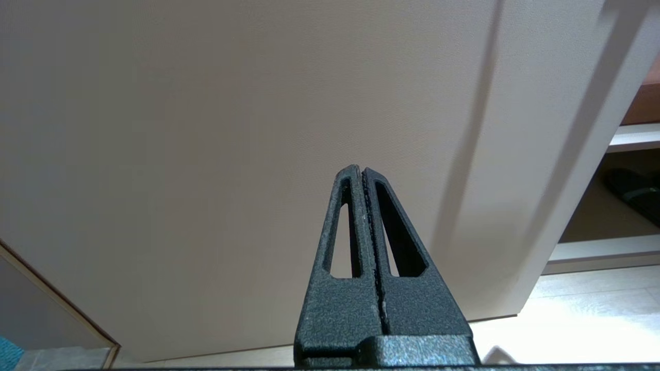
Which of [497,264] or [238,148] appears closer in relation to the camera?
[238,148]

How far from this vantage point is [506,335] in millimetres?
758

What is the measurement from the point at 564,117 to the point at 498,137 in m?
0.088

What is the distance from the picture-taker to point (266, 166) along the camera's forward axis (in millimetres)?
471

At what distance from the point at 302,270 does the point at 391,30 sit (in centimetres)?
42.3

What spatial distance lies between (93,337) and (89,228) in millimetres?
409

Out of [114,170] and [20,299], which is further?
[20,299]

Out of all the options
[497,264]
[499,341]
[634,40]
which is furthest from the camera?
[499,341]

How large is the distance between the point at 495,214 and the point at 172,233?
0.530m

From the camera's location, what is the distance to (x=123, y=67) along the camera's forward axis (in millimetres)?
377

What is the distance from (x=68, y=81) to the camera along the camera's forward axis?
1.255 feet

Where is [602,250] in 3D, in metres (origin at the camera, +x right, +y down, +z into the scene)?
(0.695, 0.152, 0.847)

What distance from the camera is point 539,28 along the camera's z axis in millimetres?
378

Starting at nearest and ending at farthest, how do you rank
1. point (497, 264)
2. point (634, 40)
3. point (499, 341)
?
point (634, 40), point (497, 264), point (499, 341)

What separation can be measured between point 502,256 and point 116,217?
2.188ft

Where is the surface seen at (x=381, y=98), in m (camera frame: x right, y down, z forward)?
(0.065, -0.115, 0.419)

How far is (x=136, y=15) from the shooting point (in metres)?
0.345

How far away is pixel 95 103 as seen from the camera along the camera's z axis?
399 mm

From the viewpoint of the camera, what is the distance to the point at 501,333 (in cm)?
76.3

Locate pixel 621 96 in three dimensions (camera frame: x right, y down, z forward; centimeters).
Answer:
(38.5, -12.3, 43.8)

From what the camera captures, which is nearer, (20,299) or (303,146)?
(303,146)

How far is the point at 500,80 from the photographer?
41.5cm

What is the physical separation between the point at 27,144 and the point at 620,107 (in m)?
0.778
